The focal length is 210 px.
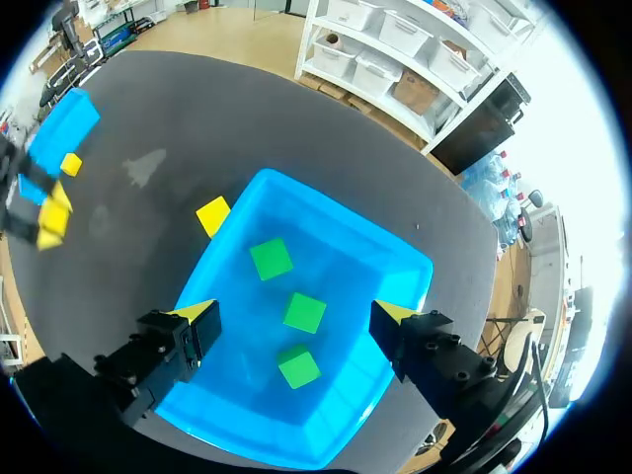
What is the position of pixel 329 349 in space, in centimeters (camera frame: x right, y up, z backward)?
(2.5, -11.7, -18.2)

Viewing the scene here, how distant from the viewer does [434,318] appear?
0.226 feet

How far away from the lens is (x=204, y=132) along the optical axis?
0.23 meters

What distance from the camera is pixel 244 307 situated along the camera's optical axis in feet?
0.60

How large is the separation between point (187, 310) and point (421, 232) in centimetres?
26.5

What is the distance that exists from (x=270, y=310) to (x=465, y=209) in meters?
0.34

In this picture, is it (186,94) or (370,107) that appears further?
(370,107)

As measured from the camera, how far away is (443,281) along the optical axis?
9.08 inches

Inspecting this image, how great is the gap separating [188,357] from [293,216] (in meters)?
0.15

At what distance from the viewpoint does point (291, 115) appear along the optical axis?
0.26 meters

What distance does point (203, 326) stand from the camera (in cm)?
7.9

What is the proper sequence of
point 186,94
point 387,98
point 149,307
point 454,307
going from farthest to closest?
1. point 387,98
2. point 186,94
3. point 454,307
4. point 149,307

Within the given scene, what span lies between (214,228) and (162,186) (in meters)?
0.11

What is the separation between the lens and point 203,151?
8.91 inches

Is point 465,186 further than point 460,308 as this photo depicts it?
Yes

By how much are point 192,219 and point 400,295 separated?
222mm

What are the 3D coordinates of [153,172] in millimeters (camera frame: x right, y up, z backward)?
(-192, 75, -209)

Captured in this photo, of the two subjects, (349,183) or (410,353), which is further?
(349,183)

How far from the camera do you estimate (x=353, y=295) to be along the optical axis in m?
0.20

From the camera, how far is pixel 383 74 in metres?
0.92

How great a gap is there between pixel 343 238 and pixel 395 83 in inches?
57.15

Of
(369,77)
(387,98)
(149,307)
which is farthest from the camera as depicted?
(387,98)

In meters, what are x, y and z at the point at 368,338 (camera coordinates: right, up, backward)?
(0.063, -0.104, -0.177)
